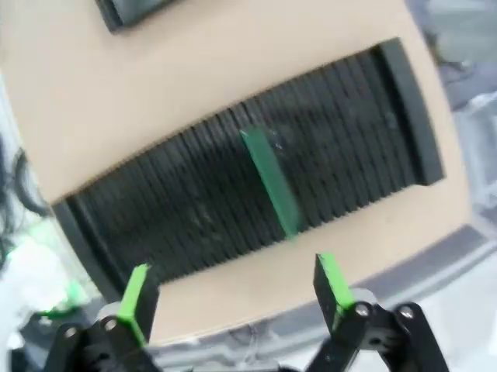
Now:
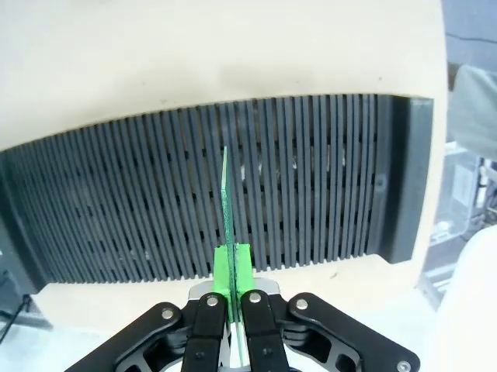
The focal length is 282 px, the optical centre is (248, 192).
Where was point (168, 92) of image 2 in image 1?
[205, 108]
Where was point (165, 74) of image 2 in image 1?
[198, 96]
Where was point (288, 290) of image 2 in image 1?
[354, 245]
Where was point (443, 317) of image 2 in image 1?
out of view
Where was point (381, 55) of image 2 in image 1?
[349, 25]
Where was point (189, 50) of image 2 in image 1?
[210, 74]
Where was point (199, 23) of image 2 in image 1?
[210, 53]
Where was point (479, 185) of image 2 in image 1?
out of view
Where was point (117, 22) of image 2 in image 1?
[150, 71]
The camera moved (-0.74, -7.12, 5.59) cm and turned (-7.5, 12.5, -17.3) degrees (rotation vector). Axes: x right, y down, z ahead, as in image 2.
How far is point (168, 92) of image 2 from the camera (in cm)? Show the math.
Same point in image 1: (205, 108)
Lens distortion: too large to triangulate
Depth by eye ~ 24.0 cm
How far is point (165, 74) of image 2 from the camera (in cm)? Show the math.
Same point in image 1: (198, 96)
Lens distortion: too large to triangulate
Depth by eye ~ 23.2 cm
